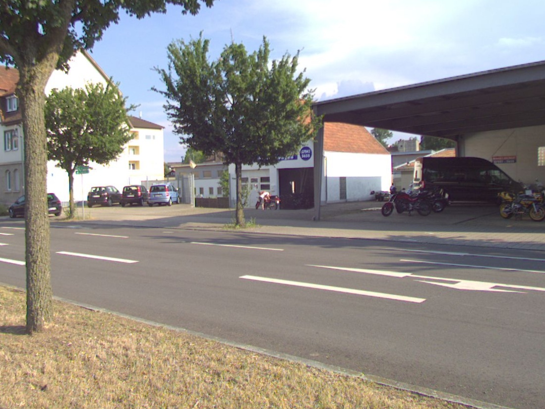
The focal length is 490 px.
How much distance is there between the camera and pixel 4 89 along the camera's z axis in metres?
36.7

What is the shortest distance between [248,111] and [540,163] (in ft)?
76.6

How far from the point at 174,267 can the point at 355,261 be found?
3680 millimetres

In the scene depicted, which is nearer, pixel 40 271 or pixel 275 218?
pixel 40 271

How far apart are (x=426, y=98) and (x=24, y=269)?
14.6 m

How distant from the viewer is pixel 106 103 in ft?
81.3

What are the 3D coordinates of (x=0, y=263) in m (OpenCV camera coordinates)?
(-5.83, 1.24, 10.12)

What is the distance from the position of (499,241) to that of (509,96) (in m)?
9.15

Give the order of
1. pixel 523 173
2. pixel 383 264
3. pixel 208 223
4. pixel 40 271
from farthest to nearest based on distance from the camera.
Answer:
pixel 523 173 > pixel 208 223 > pixel 383 264 > pixel 40 271

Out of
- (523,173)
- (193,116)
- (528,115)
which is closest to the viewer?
(193,116)

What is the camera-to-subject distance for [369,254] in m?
11.7

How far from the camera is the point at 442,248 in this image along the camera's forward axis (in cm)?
1274

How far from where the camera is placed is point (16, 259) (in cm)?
1088

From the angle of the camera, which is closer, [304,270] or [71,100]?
[304,270]

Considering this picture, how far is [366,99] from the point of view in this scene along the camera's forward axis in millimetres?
19608

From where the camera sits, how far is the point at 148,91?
18983 mm

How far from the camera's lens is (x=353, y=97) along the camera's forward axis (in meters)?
19.6

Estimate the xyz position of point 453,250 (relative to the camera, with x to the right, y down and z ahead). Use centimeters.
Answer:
(426, 105, 1235)

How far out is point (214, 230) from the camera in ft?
62.1

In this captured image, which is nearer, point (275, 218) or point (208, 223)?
point (208, 223)

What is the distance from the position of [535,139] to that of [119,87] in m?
26.8

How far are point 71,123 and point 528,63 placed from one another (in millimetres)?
20308

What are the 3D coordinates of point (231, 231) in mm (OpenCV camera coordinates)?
(-1528, 960, 18117)
